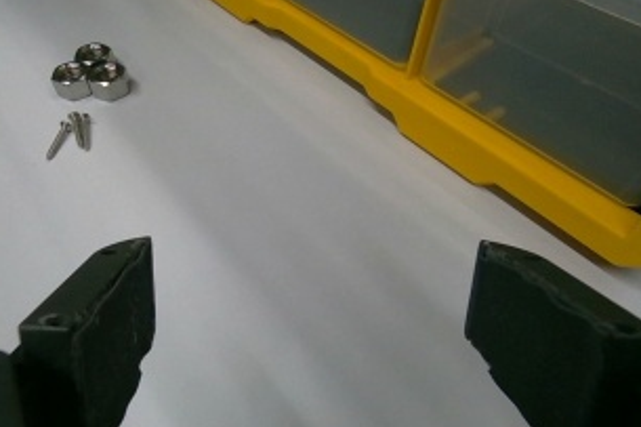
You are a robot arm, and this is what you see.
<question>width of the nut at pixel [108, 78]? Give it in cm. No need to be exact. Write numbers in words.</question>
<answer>Two centimetres</answer>
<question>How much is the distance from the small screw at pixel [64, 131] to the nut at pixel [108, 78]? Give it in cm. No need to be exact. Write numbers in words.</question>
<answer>Four centimetres</answer>
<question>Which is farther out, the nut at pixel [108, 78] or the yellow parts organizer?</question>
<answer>The nut</answer>
